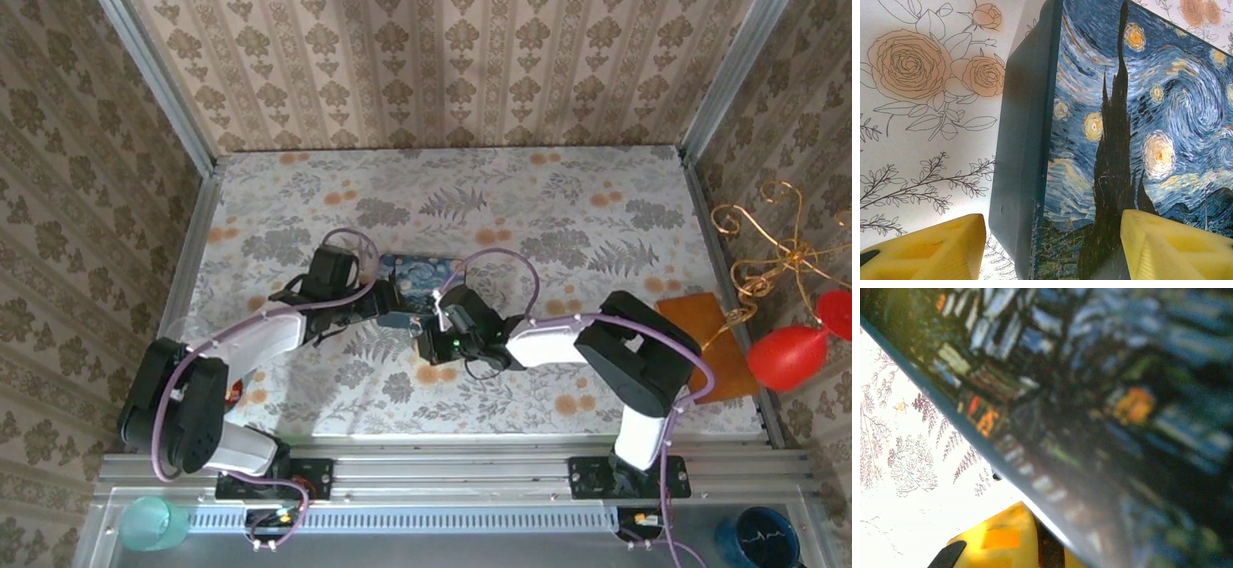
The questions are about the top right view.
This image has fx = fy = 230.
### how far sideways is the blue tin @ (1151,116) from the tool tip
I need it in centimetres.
It's 4.6 cm right.

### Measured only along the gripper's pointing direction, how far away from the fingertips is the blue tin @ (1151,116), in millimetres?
The blue tin @ (1151,116) is 30 mm ahead.

